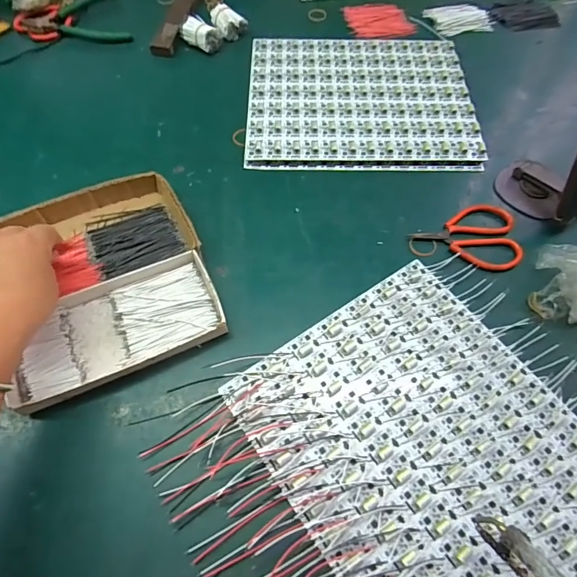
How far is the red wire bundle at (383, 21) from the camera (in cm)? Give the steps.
Edges: (346, 24), (415, 24)
Physical size ≈ 10.7 cm
Size in pixels = 415 − 346 = 69 px
Focal length ≈ 410 px
Depth = focal length × physical size ÷ size in pixels = 410 × 10.7 ÷ 69 = 63.6 cm
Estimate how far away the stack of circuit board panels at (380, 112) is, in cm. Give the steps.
Edges: (247, 110), (476, 113)
Physical size ≈ 30.7 cm
Size in pixels = √((476 − 247)² + (113 − 110)²) = 229 px
Depth = focal length × physical size ÷ size in pixels = 410 × 30.7 ÷ 229 = 55.0 cm
